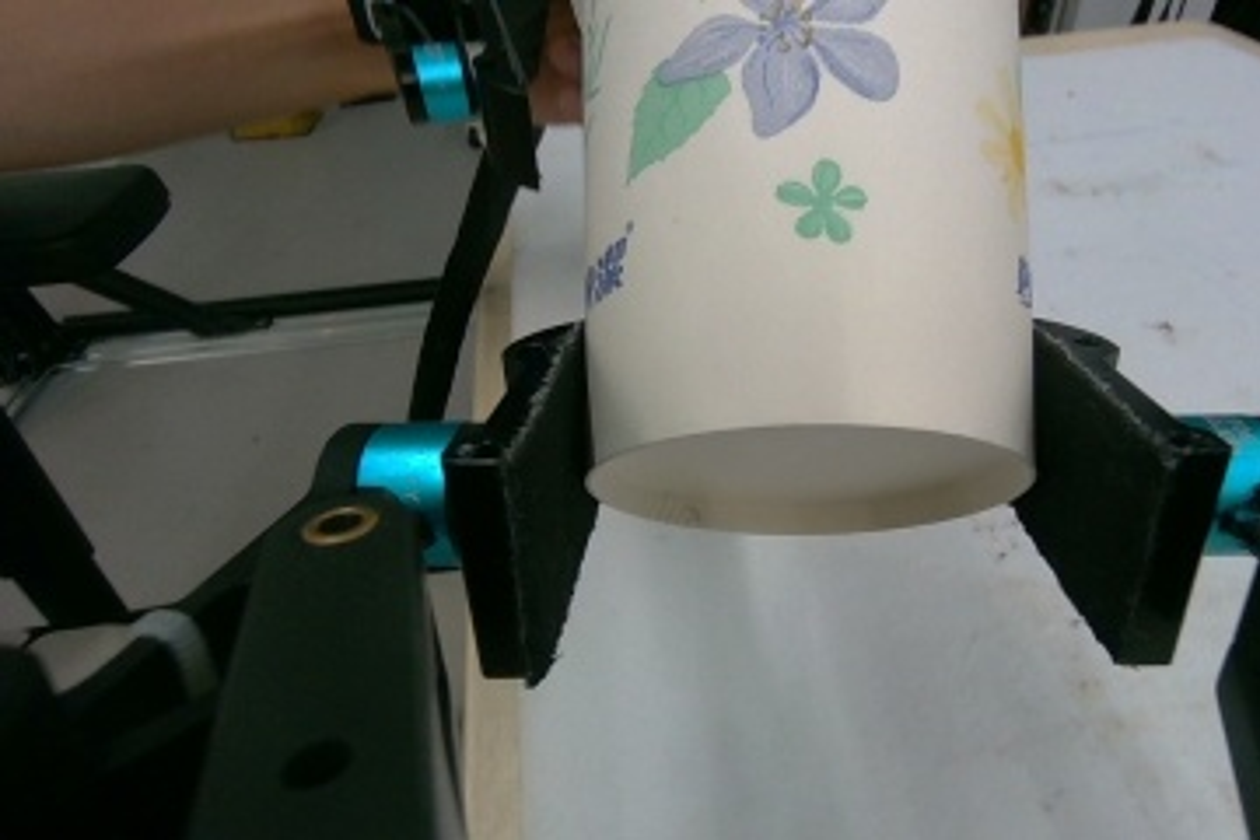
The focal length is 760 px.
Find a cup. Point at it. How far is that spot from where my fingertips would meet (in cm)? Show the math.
Where the fingertips would meet: pixel (800, 477), depth ≈ 11.2 cm
Cup: pixel (806, 246), depth ≈ 8.1 cm
Ahead = object depth - fingertip depth = 8.1 - 11.2 = -3.1 cm
Right of the fingertips ≈ -0.2 cm
Down from the fingertips ≈ -2.7 cm
Straight-line distance = √(ahead² + right² + down²) = √((-3.1)² + (-0.2)² + (-2.7)²) = 4.1 cm
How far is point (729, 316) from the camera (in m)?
0.081
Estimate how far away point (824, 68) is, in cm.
8.3
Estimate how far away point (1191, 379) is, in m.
0.280
